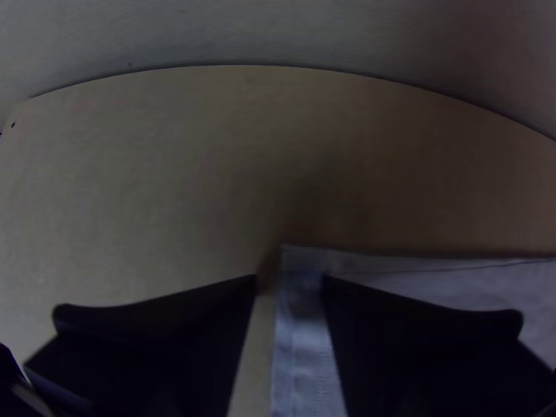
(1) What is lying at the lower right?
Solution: It is a pale greyish piece of cloth with a stitched edge.
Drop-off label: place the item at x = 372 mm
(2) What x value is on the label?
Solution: The label gives x = 372 mm.
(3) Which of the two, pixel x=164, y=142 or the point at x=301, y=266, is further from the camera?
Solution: pixel x=164, y=142
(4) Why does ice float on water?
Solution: Ice floats because it is less dense than liquid water.
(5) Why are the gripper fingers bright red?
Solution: The gripper fingers are not red; they are black.
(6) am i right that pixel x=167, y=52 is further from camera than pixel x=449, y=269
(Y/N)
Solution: Y
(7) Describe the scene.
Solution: A dimly lit tan surface with a curved edge fills most of the view, with a grey area beyond it. A pale greyish cloth lies at the lower right, and two black gripper fingers reach in from the bottom.
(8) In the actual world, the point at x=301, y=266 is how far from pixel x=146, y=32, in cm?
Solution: 18.2 cm
